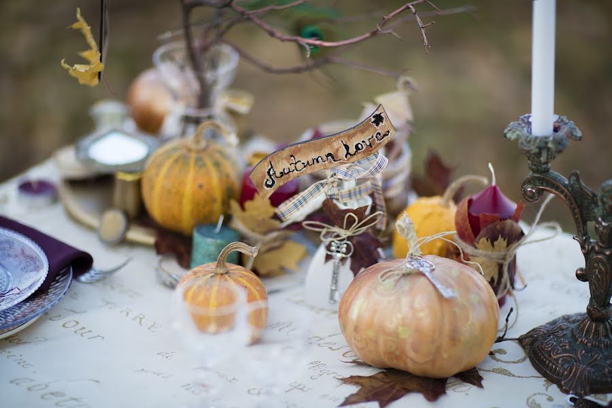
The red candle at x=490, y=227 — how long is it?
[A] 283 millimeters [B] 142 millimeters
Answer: B
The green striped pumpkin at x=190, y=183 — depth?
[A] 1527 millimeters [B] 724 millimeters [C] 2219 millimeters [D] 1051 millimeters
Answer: D
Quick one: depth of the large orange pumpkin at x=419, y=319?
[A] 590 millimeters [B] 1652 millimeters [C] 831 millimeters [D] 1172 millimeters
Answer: C
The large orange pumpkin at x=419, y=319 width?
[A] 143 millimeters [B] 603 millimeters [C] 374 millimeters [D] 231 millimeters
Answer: A
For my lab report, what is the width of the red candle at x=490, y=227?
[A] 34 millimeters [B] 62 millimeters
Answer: B
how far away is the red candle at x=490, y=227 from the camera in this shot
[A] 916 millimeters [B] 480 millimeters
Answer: A
